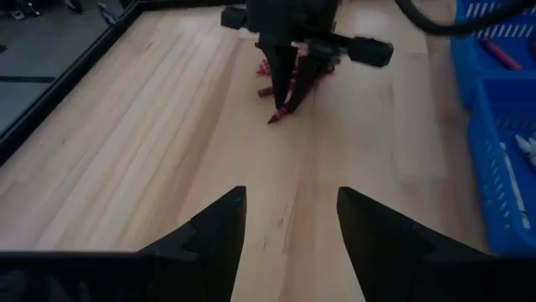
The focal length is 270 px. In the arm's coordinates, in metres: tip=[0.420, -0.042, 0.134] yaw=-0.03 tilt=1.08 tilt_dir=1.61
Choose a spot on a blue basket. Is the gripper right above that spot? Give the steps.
Blue basket: at (511, 33)
Going straight down, the gripper lands at: (307, 290)
Gap right in the picture ≈ 0.276 m
Gap up in the picture ≈ 0.269 m
Picture right, in the arm's axes = (cos(yaw), sin(yaw)) = (cos(-0.03), sin(-0.03)) = (1.000, -0.030)
Picture up, in the arm's axes = (-sin(yaw), cos(yaw)) = (0.030, 1.000)
Move = gap right · picture right + gap up · picture up = 0.276 · (1.000, -0.030) + 0.269 · (0.030, 1.000) = (0.284, 0.261) m
Goal = tip + move = (0.420, -0.042) + (0.284, 0.261) = (0.704, 0.219) m
Length of the move = √(0.284² + 0.261²) = 0.386 m
Lined up (within 0.02 m)? 0.386 ≥ 0.02, so no
